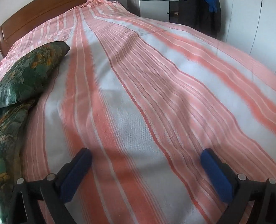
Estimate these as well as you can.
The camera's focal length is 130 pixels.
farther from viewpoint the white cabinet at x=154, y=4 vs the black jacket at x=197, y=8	the white cabinet
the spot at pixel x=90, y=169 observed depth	102 millimeters
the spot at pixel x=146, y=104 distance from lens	149 millimeters
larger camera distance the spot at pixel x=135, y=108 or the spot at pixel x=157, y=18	the spot at pixel x=157, y=18
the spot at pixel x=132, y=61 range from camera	222 millimeters
